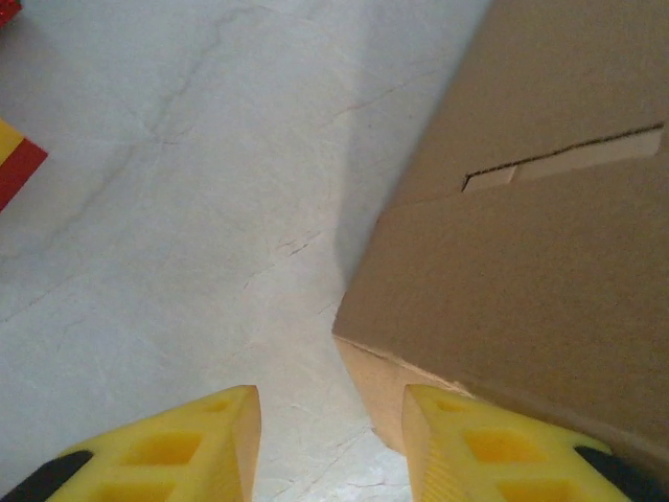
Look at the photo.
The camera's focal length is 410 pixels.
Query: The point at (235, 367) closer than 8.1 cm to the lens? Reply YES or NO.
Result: NO
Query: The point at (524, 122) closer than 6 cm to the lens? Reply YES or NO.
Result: NO
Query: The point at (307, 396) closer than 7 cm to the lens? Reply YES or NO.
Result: NO
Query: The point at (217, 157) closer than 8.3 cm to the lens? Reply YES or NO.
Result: NO
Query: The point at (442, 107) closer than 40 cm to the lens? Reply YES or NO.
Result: YES
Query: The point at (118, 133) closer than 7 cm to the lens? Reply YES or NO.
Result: NO
